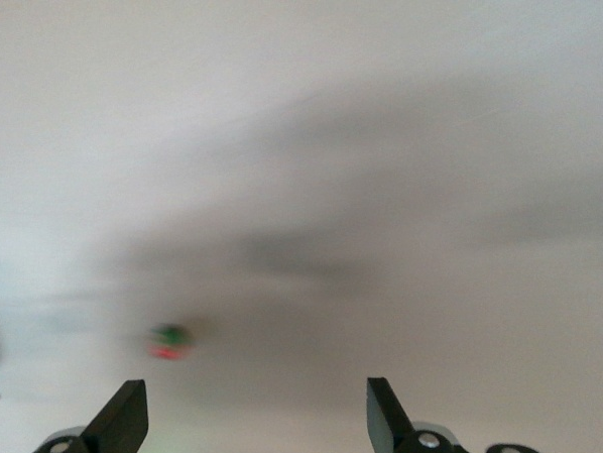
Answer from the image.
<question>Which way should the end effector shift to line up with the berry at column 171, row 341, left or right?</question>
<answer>left</answer>
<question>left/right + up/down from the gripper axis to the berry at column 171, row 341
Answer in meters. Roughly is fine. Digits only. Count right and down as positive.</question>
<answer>(-0.11, 0.07)</answer>
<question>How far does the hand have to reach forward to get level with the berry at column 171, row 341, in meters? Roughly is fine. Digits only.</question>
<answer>0.25</answer>
